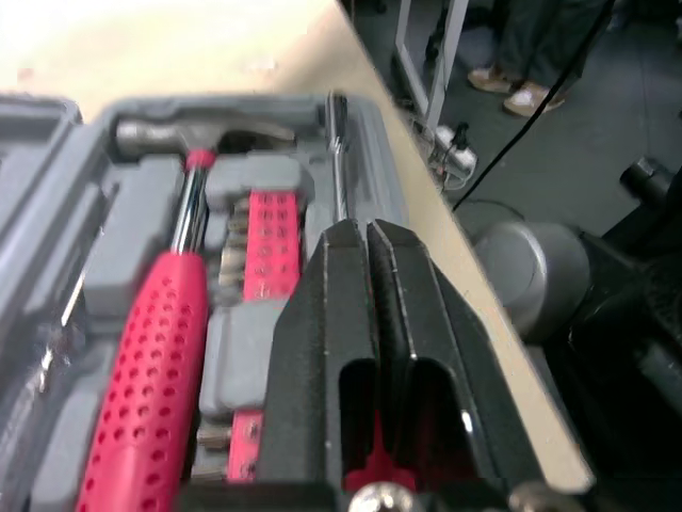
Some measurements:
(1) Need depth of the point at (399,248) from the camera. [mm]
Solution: 78 mm
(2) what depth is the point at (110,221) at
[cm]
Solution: 14.0 cm
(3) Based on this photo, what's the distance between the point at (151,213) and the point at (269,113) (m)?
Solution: 0.072 m
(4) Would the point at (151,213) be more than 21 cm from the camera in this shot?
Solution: no
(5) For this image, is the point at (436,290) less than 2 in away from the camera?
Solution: no
